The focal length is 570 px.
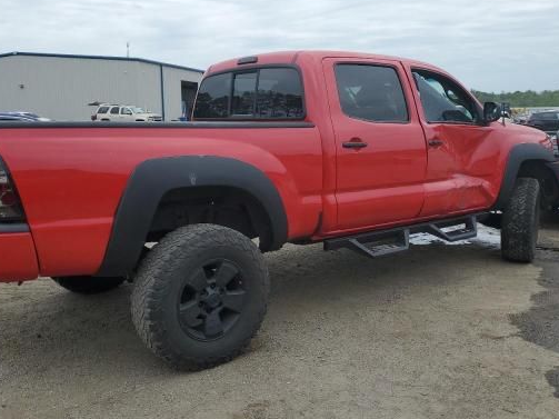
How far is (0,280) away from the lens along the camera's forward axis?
9.16 ft

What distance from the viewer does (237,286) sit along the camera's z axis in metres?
3.40

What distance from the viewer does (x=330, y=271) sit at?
5.57 m

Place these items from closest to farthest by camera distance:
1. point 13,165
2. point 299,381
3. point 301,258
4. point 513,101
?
point 13,165
point 299,381
point 301,258
point 513,101

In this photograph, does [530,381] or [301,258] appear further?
[301,258]

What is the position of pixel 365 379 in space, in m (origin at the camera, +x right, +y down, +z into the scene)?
(0.48, 0.95, 3.22)

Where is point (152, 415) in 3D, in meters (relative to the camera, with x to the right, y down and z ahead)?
(-0.64, 1.04, 2.85)

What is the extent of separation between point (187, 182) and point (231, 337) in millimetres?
950

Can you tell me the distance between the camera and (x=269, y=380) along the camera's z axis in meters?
3.21

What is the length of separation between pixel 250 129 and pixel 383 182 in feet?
4.25

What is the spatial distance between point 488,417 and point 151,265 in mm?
1870

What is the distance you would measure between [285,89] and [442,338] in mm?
2066

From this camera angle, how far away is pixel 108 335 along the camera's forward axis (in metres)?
3.95

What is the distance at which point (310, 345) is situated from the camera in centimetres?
373

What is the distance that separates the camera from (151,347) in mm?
3084

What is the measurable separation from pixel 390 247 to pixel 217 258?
170 centimetres

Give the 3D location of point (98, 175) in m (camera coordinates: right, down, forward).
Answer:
(-0.92, -0.18, 2.87)

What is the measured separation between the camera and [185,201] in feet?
11.6

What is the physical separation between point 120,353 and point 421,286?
8.83 ft

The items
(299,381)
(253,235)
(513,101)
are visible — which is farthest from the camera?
(513,101)

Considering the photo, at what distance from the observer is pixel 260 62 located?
4.47 m

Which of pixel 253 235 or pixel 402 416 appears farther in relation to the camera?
pixel 253 235

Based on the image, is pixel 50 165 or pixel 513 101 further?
pixel 513 101
